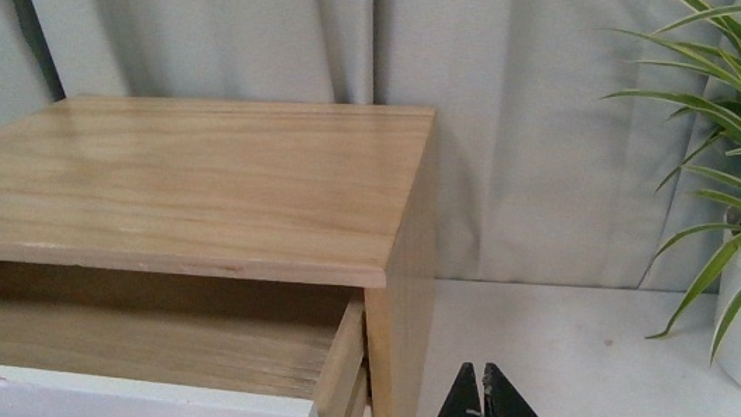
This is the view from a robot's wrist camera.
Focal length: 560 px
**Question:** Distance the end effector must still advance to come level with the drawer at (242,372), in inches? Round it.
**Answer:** 6 in

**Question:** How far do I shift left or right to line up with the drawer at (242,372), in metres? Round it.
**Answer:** Left: 0.11 m

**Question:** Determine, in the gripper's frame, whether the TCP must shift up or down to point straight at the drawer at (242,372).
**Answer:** Down

